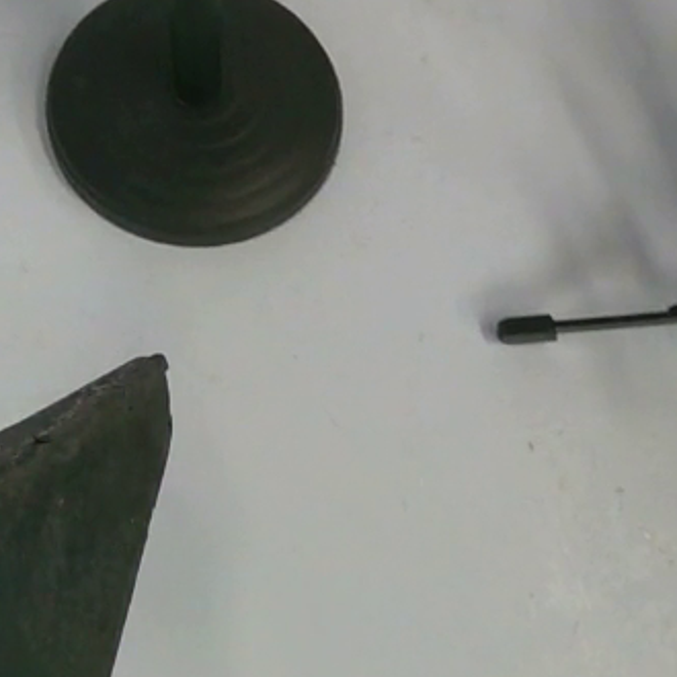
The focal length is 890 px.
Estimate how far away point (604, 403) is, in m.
0.341
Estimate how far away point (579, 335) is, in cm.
34.8
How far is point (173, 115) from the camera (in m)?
0.322
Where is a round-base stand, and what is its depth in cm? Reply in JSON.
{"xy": [200, 173], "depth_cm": 32.0}
